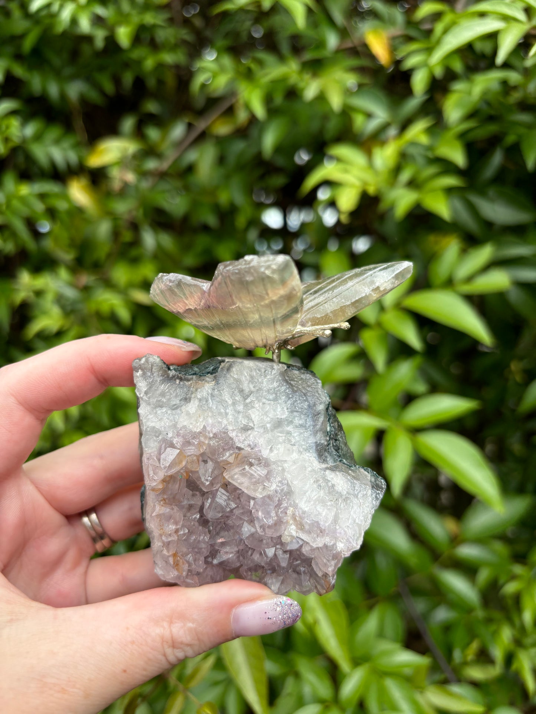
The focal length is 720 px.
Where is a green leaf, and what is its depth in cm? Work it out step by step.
Pixel: (460, 463)
Edge pixels: (421, 431), (502, 504)
Size in the image = sqrt((502 - 421)**2 + (504 - 431)**2) = 109 px
True size ~ 5.7 cm
Distance from the camera = focal length * true size / size in the image = 720 * 5.7 / 109 = 37.7 cm
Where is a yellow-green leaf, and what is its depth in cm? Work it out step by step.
Pixel: (449, 312)
Edge pixels: (411, 293), (492, 335)
Size in the image = sqrt((492 - 411)**2 + (335 - 293)**2) = 91 px
True size ~ 5.0 cm
Distance from the camera = focal length * true size / size in the image = 720 * 5.0 / 91 = 39.6 cm
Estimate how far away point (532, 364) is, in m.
0.510
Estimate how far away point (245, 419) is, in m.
0.330
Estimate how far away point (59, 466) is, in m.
0.398
